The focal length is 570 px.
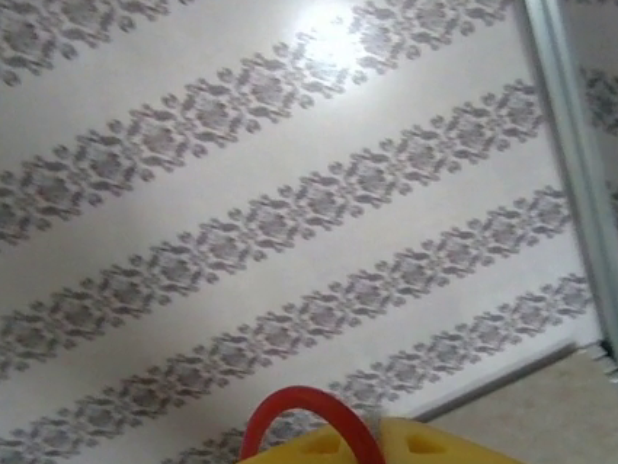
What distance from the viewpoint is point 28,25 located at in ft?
1.75

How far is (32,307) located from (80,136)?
204 mm

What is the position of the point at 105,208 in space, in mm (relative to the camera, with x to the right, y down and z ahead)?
(-208, -24, 610)

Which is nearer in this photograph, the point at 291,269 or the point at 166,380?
the point at 291,269

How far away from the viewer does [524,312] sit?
71.7 centimetres

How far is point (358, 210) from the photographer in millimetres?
637

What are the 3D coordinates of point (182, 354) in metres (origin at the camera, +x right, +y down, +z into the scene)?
(-0.148, 0.144, 0.692)

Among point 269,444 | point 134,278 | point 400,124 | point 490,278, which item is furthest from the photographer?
point 269,444

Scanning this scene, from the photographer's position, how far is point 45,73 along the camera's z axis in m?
0.55

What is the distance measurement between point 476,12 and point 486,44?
0.03 meters

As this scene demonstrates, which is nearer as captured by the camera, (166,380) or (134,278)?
(134,278)

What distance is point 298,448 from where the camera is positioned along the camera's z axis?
0.08m

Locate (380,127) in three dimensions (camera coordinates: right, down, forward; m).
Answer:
(0.076, -0.110, 0.599)

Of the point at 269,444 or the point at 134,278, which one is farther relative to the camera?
the point at 269,444

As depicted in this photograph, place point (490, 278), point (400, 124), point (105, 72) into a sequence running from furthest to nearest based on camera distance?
point (490, 278) > point (400, 124) > point (105, 72)

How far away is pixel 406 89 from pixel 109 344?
43.7cm

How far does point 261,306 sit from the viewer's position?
0.68 metres

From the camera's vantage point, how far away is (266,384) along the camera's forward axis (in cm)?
72.3

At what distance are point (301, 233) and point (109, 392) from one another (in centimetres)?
30.2

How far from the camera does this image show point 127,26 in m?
0.54

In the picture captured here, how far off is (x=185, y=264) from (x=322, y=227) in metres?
0.15

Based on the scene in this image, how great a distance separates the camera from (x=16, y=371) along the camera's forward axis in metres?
0.68

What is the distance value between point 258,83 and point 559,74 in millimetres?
305
